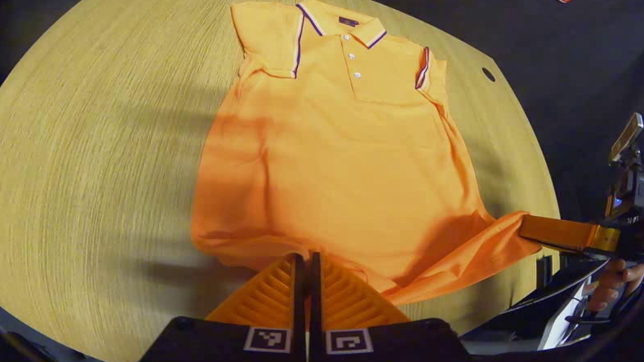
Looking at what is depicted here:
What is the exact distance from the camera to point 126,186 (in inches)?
7.48

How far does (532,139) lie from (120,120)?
2.899 feet

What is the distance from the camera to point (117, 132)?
201 mm

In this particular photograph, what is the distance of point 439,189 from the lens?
0.320m

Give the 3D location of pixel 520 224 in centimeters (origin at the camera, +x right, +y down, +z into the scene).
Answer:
(24.5, 7.1, 25.2)

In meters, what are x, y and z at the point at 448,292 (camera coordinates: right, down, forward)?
(0.133, 0.138, 0.231)

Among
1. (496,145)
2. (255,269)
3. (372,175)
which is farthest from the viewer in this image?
(496,145)

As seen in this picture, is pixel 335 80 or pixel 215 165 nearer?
pixel 215 165

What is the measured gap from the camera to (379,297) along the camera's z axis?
10.4 cm

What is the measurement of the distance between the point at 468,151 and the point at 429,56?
0.879 feet

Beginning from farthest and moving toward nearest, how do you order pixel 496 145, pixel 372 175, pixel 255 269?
pixel 496 145 > pixel 372 175 > pixel 255 269

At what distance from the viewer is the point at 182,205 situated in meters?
0.208

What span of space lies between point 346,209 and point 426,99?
0.916 ft

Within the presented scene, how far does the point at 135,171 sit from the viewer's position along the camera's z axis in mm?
198

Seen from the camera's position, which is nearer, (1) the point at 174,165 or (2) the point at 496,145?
(1) the point at 174,165

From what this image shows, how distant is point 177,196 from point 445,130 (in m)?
0.381

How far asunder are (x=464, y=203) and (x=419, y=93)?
225 mm

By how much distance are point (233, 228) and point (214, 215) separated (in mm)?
21

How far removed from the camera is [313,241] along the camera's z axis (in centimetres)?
23.6

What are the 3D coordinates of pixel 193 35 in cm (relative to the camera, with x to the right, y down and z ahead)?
(-18.5, -23.2, 28.5)

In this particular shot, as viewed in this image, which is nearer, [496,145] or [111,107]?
[111,107]

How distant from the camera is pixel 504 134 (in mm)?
472

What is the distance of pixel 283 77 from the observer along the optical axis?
30.7 cm
